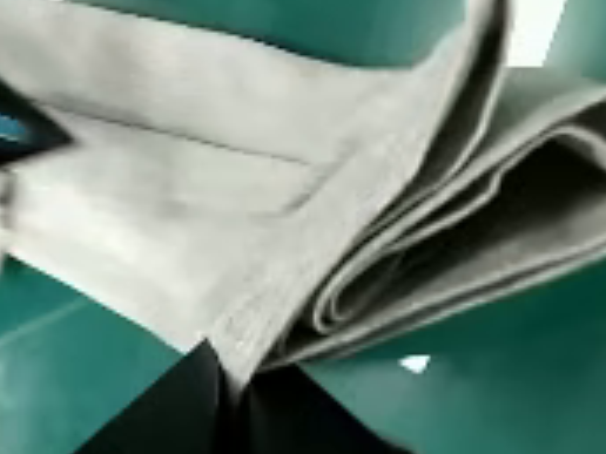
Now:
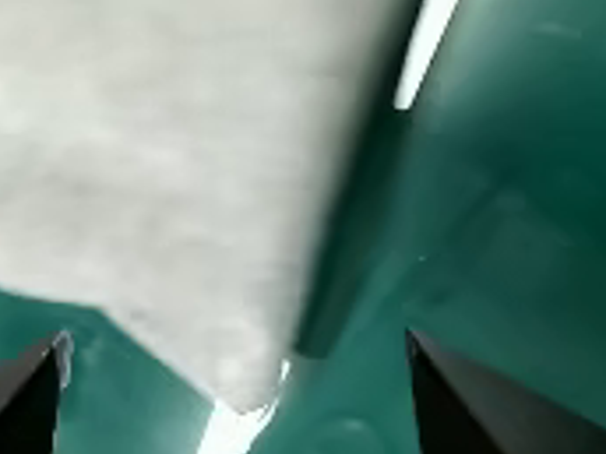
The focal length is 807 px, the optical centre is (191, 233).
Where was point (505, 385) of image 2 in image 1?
on the gripper
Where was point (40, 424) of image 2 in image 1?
on the gripper
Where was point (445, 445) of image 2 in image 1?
on the gripper
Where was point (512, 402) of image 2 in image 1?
on the gripper
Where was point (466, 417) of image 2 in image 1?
on the gripper
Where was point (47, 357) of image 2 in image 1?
on the gripper
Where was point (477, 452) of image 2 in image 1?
on the gripper
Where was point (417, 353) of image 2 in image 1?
on the gripper
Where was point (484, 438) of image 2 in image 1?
on the gripper
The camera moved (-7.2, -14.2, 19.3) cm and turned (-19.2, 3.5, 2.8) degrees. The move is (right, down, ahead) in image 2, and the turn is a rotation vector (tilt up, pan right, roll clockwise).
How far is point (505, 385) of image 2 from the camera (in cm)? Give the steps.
In image 1: it moves with the camera, so can't triangulate
Estimated depth ≈ 13.4 cm
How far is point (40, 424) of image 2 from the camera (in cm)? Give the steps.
In image 1: it moves with the camera, so can't triangulate
Estimated depth ≈ 15.2 cm
